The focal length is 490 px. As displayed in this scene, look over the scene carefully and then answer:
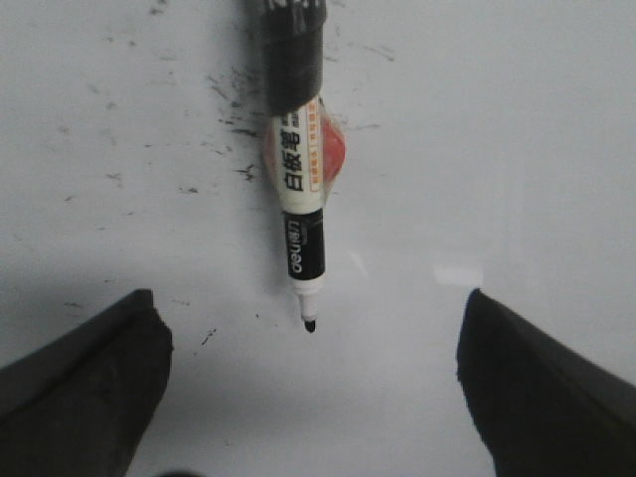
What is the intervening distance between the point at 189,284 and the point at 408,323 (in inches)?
4.06

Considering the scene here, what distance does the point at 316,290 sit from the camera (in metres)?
0.186

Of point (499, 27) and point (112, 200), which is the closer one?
point (499, 27)

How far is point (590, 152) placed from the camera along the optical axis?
190 millimetres

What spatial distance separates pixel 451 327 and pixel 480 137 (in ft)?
0.312

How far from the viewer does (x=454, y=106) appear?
0.180 m

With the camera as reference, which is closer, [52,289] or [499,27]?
[499,27]

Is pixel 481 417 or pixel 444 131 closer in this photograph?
pixel 481 417

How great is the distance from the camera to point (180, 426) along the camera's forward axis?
10.49 inches

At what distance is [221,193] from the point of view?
194mm

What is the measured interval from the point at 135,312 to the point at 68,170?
0.115 meters

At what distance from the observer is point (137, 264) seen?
21.0 cm

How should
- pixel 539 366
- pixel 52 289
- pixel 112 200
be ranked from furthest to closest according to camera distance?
pixel 52 289 > pixel 112 200 > pixel 539 366

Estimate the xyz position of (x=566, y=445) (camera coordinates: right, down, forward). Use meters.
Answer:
(0.038, 0.035, 0.076)

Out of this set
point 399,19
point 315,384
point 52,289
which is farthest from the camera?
point 315,384

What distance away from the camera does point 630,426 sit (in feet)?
0.214

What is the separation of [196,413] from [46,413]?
0.209 m

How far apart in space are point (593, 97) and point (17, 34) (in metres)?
0.203

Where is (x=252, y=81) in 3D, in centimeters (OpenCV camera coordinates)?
(-2.4, -4.8, 17.4)

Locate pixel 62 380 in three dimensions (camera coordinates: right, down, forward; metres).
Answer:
(-0.038, 0.024, 0.072)

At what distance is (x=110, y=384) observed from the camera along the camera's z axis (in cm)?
8.5

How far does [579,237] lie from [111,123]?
19.4 centimetres

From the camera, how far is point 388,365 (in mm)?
245
